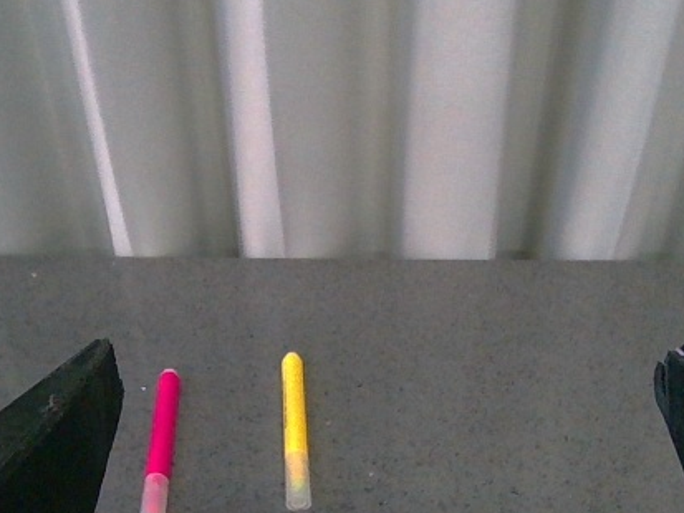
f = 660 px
With respect to the fingers, the pink pen is located on the left.
Relative to the jaws, the side-to-side position of the yellow marker is 0.027 m to the left.
Along the gripper's pointing direction, the yellow marker lies ahead of the fingertips by 0.224 m.
Along the tool axis, the pink pen sits beyond the tool tip by 0.244 m.
In the gripper's frame, the yellow marker sits relative to its pointing line, up or down, at 0.282 m down.
